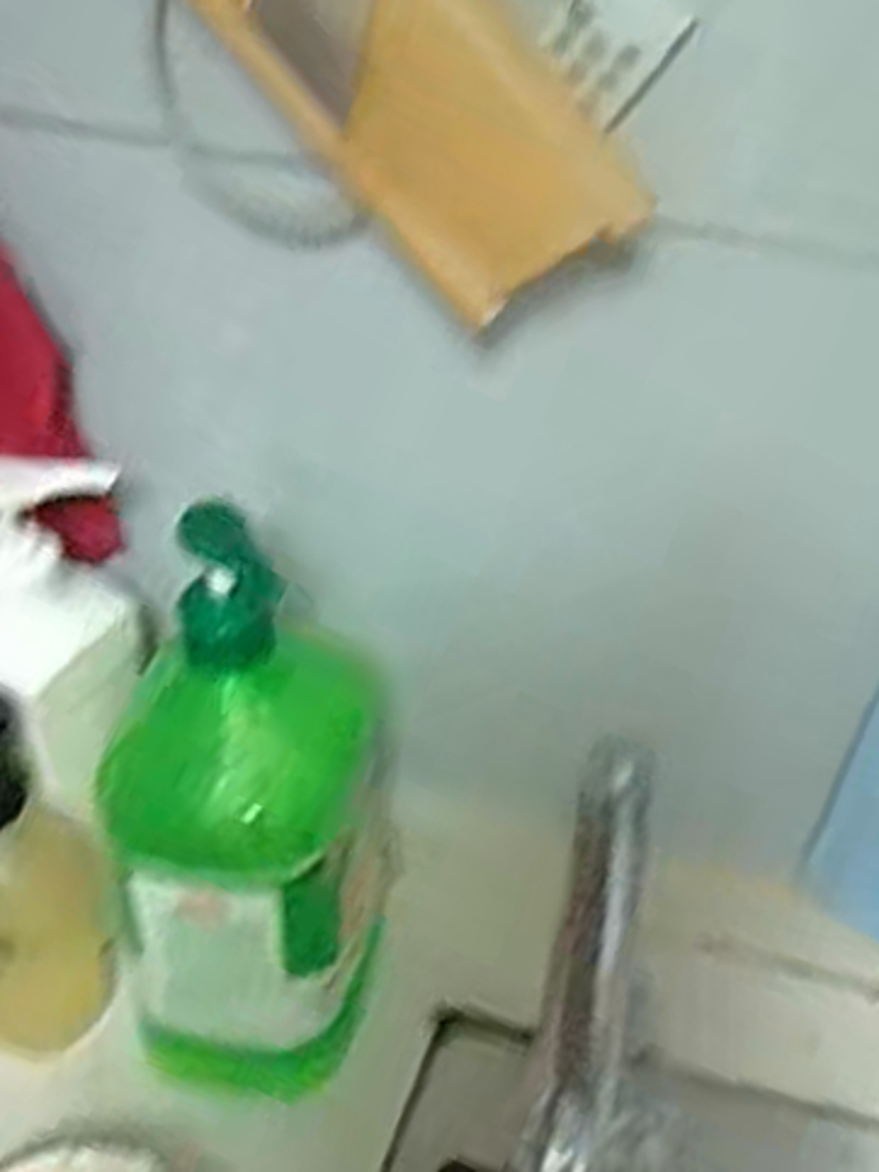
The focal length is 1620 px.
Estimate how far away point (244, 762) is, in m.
0.659
